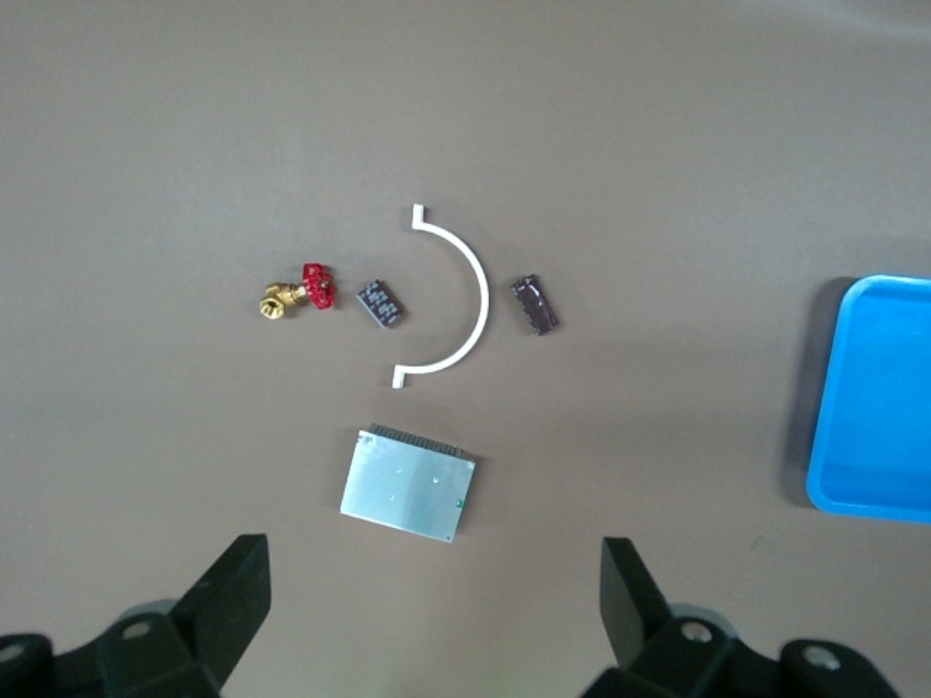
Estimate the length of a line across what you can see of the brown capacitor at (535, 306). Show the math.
Actual size ≈ 6.5 cm
Opposite edges: (521, 278), (549, 332)
Apparent size = √((549 - 521)² + (332 - 278)²) = 61 px
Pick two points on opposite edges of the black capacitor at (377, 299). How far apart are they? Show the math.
Actual size ≈ 5.1 cm
Opposite edges: (366, 284), (395, 323)
Apparent size = √((395 - 366)² + (323 - 284)²) = 49 px
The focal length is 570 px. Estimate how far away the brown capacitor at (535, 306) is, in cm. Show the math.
Distance from the camera = focal length × actual size / apparent size = 570 × 6.5 / 61 = 60.7 cm
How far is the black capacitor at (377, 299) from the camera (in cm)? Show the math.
Distance from the camera = focal length × actual size / apparent size = 570 × 5.1 / 49 = 59.3 cm
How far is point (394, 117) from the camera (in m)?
0.597
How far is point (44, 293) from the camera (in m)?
0.631
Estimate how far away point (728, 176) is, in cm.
59.9
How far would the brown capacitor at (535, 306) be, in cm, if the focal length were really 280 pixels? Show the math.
Distance from the camera = focal length × actual size / apparent size = 280 × 6.5 / 61 = 29.8 cm
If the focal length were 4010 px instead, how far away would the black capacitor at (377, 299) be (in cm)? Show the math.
Distance from the camera = focal length × actual size / apparent size = 4010 × 5.1 / 49 = 417.4 cm
